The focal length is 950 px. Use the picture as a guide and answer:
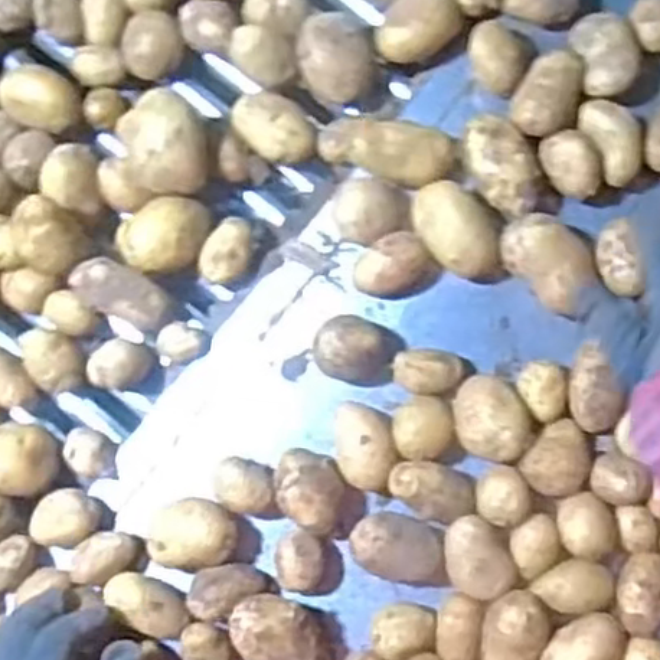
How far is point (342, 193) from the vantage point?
2.057 feet

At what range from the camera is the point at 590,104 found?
0.620 meters

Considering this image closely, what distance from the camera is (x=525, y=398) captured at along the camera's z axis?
1.951 ft

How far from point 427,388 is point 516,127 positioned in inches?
7.01

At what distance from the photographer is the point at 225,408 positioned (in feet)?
2.116

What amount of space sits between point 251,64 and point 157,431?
0.842ft

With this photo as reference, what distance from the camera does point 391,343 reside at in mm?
642

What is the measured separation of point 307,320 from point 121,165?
6.38 inches

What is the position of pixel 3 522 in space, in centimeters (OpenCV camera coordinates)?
(-21.1, 12.6, 62.5)

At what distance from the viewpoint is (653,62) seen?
0.637 m

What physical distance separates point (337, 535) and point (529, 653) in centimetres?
14.4

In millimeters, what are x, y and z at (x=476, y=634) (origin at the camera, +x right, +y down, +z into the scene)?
(92, 191, 584)

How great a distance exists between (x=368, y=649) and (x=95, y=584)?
181mm

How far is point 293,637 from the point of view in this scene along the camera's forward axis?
579mm

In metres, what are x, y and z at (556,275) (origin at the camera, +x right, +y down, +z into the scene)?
(0.144, -0.034, 0.597)

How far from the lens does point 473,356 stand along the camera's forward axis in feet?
2.080

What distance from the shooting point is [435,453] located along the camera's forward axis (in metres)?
0.601

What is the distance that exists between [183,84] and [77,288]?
0.169m
